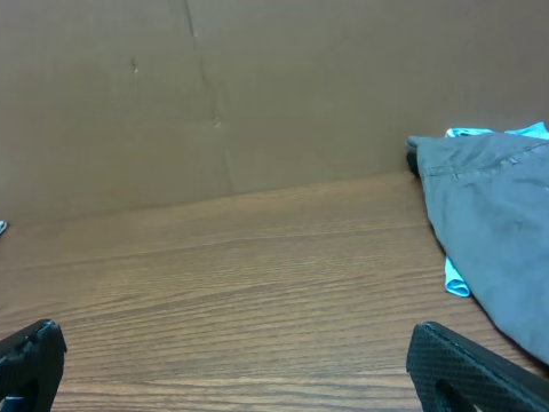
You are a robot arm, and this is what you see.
From the camera, how far is the spot at pixel column 284, row 394?
1. 3.8 inches 2. 6.5 inches 3. 11.4 inches
3
Is the spot at pixel column 14, row 374 farther from the camera than the spot at pixel column 470, row 90, or is it the other way around?
1. the spot at pixel column 470, row 90 2. the spot at pixel column 14, row 374
1
Report the point-to-point distance between the spot at pixel column 542, row 187 and the spot at pixel column 199, row 184.
1. 18.3 inches 2. 28.7 inches
1
If I'm looking through this camera, how far away is the spot at pixel column 78, row 323?
1. 15.6 inches 2. 33.9 inches
1
Could you check if the spot at pixel column 542, row 187 is closer to the camera than 20 inches?
1. No 2. Yes
2
I need the depth offset of the spot at pixel column 199, row 184 relative to the spot at pixel column 431, row 348, please.
1. 142.6 inches 2. 40.3 inches 3. 75.8 inches 4. 21.4 inches
4
How far is the spot at pixel column 470, row 90 located from the spot at pixel column 431, row 348?
1. 11.1 inches 2. 22.8 inches 3. 46.7 inches 4. 95.6 inches
2
